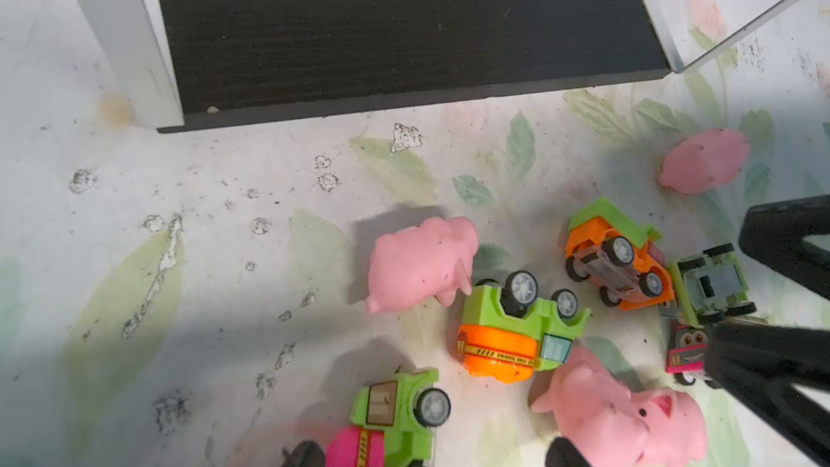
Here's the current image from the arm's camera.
Operator: the pig located at (424, 257) less than 14 cm from the end effector fingertips
Reply YES or NO.
Robot: YES.
